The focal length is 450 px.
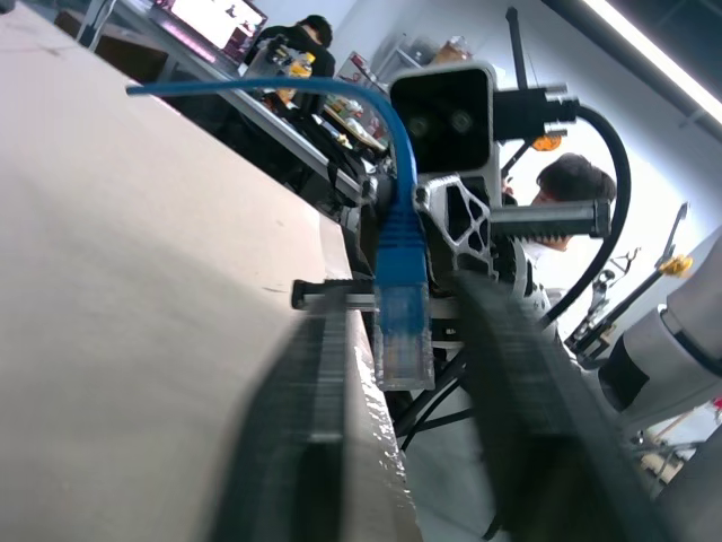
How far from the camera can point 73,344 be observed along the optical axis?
193 mm

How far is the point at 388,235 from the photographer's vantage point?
104 mm

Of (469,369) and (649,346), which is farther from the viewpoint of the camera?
(649,346)

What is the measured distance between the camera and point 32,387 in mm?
166

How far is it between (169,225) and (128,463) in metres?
0.20

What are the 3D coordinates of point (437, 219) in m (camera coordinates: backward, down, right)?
(-0.111, -0.013, 0.019)

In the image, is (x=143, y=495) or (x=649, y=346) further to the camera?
(x=649, y=346)

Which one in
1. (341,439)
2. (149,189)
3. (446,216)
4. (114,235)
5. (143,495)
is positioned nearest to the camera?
(341,439)

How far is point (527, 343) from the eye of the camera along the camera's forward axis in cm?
6.9

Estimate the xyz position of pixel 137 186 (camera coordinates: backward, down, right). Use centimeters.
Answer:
(-34.6, -6.7, -17.5)

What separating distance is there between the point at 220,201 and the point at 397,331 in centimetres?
37.3

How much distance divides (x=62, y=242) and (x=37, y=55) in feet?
1.00

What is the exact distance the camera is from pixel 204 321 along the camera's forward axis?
269 mm

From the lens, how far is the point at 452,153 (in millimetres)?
194

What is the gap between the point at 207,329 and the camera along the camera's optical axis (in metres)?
0.26

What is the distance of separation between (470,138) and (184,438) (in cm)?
18.0

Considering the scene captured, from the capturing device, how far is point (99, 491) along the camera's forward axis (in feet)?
0.50

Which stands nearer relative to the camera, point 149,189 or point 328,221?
point 149,189

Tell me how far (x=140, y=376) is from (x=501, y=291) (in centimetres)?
18.0

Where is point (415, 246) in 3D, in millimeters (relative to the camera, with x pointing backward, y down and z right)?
(-102, -6, 12)

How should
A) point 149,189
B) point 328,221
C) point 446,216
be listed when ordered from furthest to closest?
1. point 328,221
2. point 149,189
3. point 446,216

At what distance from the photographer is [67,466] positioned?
152mm

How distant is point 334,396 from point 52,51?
1.861ft
